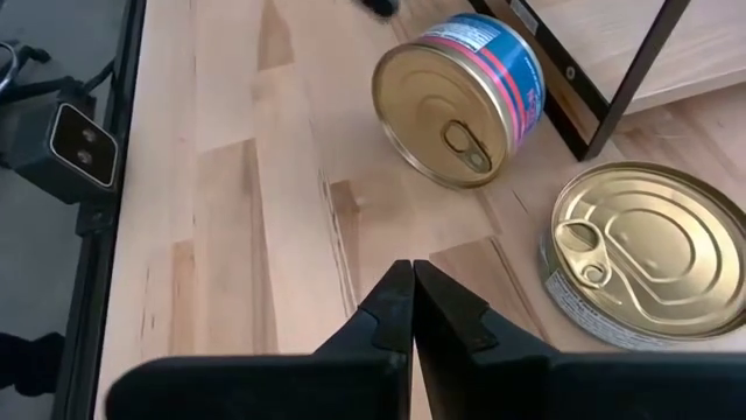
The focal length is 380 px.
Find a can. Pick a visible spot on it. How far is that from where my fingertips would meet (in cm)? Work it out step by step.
Where the fingertips would meet: at (418, 276), depth: about 10.9 cm
Can: at (459, 79), depth: about 16.7 cm
Forward = object depth - fingertip depth = 16.7 - 10.9 = 5.8 cm
Right of the fingertips: about 2.4 cm
Down from the fingertips: about -7.6 cm
Total distance = sqrt(forward^2 + right^2 + down^2) = sqrt(5.8^2 + 2.4^2 + (-7.6)^2) = 9.9 cm
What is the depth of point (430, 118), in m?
0.194
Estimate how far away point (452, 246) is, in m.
0.211
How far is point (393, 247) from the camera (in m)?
0.214
